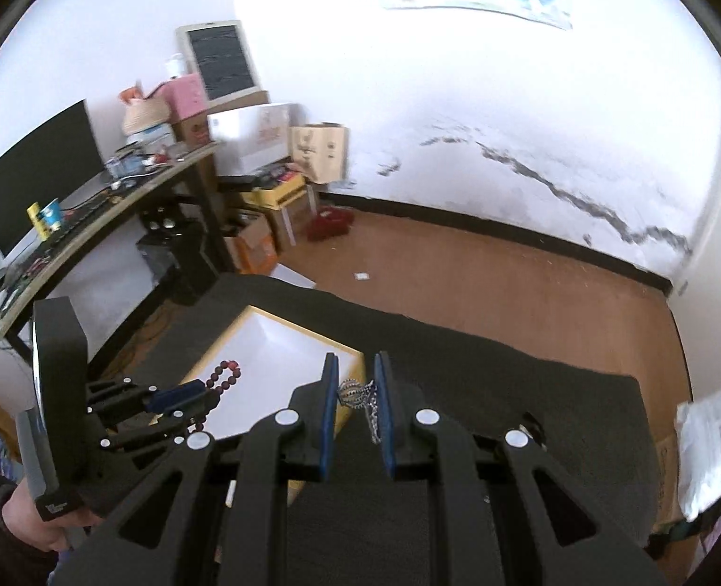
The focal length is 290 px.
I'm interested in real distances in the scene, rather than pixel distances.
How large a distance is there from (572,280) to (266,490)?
1.69 m

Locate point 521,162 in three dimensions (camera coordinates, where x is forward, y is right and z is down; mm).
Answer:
(1196, 819, -661)

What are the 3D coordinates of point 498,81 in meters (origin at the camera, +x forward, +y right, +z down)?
(0.960, 0.650, -0.987)

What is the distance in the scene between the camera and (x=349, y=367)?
1.398 feet

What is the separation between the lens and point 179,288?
123.1 centimetres

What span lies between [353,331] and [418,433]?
1.751ft

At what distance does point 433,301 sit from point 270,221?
93.1 cm

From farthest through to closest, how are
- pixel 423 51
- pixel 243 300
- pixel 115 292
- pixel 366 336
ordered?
pixel 115 292 > pixel 423 51 > pixel 243 300 > pixel 366 336

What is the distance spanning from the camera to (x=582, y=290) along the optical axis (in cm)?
120.2

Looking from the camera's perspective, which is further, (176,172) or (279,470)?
(176,172)

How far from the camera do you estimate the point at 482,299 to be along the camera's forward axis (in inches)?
48.94

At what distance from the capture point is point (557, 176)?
1.14m

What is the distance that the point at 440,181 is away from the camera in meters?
1.48

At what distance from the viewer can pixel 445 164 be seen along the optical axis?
55.03 inches

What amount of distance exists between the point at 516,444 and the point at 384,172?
5.592 ft

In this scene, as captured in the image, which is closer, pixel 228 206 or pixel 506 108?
pixel 506 108

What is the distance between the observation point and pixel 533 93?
918 mm

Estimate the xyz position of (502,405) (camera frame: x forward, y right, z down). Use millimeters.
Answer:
(452, 259, 205)

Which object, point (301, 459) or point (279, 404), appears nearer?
point (301, 459)

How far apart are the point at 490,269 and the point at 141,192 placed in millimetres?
1536

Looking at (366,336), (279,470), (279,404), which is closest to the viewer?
(279,470)

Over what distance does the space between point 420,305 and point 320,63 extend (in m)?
1.41

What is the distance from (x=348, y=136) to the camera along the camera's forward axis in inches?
59.36
